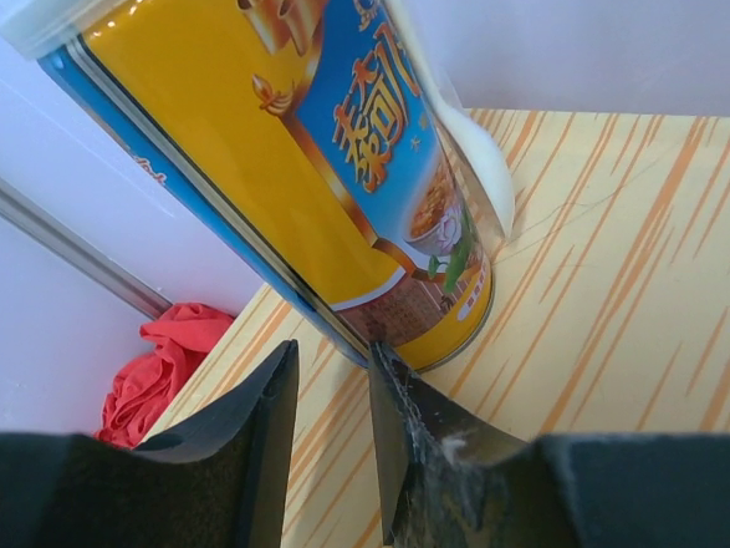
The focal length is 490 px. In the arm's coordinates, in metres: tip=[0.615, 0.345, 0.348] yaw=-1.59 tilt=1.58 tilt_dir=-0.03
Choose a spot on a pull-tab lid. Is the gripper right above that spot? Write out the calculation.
Pull-tab lid: pixel (42, 15)
Spot straight below the gripper: (334, 349)
Gap right in the image ≈ 0.005 m (measured parallel to the ground, though from here the point appears left of the landing spot)
Gap up in the image ≈ 0.000 m
Image right, in the arm's axes = (cos(yaw), sin(yaw)) = (cos(-1.59), sin(-1.59)) = (-0.019, -1.000)
Image up, in the arm's axes = (-sin(yaw), cos(yaw)) = (1.000, -0.019)
Move = gap right × image right + gap up × image up = 0.005 × (-0.019, -1.000) + 0.000 × (1.000, -0.019) = (0.000, -0.005) m
New position = tip + move = (0.615, 0.345) + (0.000, -0.005) = (0.615, 0.340) m
Length of the move = √(0.000² + (-0.005)²) = 0.005 m
Lined up (within 0.02 m)? 0.005 < 0.02, so yes
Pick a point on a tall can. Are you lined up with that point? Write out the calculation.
Tall can: pixel (266, 101)
Spot straight below the gripper: (334, 349)
Gap right in the image ≈ 0.028 m (measured parallel to the ground, though from here the point appears left of the landing spot)
Gap up in the image ≈ 0.001 m
Image right, in the arm's axes = (cos(yaw), sin(yaw)) = (cos(-1.59), sin(-1.59)) = (-0.019, -1.000)
Image up, in the arm's axes = (-sin(yaw), cos(yaw)) = (1.000, -0.019)
Move = gap right × image right + gap up × image up = 0.028 × (-0.019, -1.000) + 0.001 × (1.000, -0.019) = (0.000, -0.028) m
New position = tip + move = (0.615, 0.345) + (0.000, -0.028) = (0.615, 0.317) m
Length of the move = √(0.000² + (-0.028)²) = 0.028 m
Lined up (within 0.02 m)? 0.028 ≥ 0.02, so no
